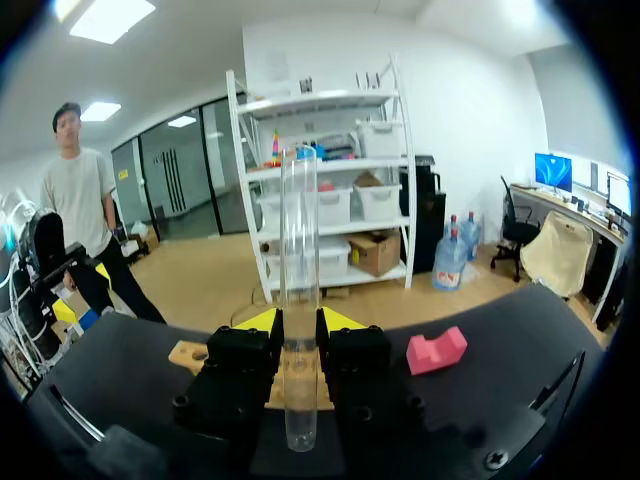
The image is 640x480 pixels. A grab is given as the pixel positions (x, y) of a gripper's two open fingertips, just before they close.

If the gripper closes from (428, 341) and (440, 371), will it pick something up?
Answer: Yes

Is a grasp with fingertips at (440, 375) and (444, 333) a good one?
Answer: Yes

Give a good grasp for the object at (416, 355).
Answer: [[425, 338], [446, 375]]

